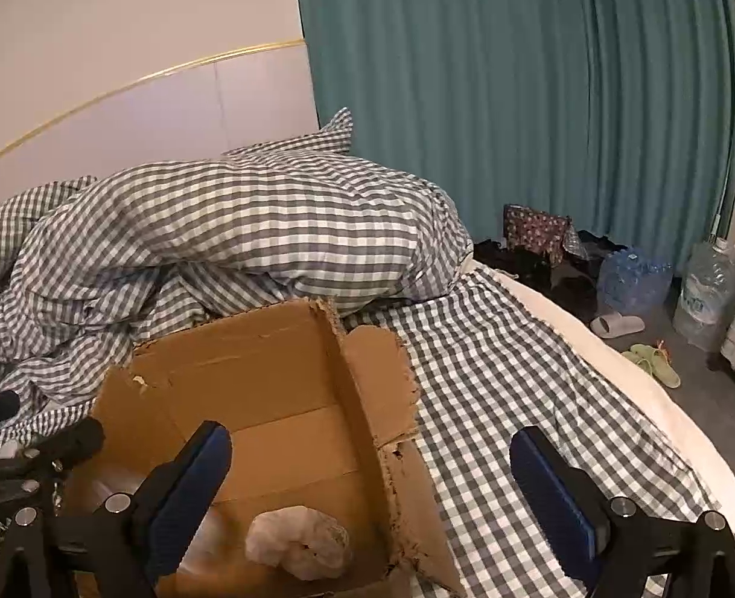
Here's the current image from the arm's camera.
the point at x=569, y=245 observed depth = 70.8 in
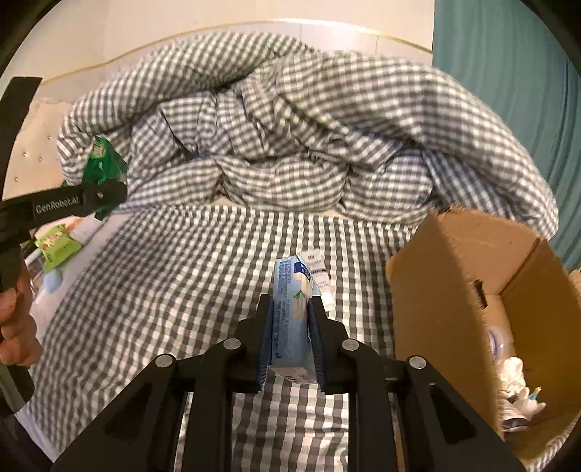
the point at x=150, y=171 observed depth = 15.7 in
